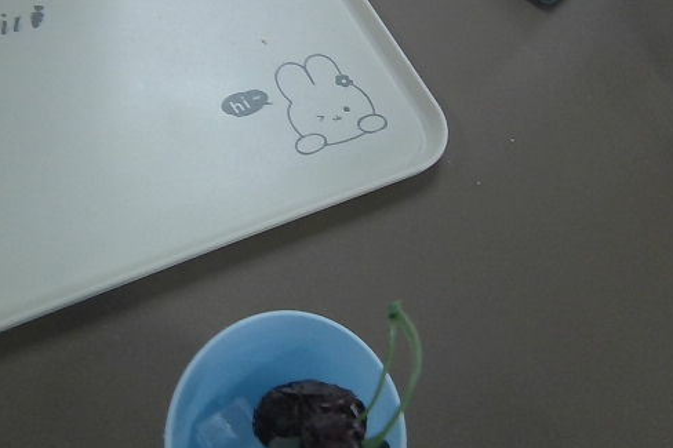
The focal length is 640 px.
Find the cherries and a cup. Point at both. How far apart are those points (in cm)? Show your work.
Cherries: pixel (312, 415), depth ≈ 20.3 cm
Cup: pixel (213, 386), depth ≈ 23.2 cm
Difference across the image ≈ 3.5 cm
Depth difference = 23.2 − 20.3 = 2.9 cm
Total distance = √(difference across the image² + depth difference²) = √(3.5² + 2.9²) = 4.5 cm
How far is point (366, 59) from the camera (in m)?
0.402
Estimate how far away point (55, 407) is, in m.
0.269
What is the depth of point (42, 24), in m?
0.372
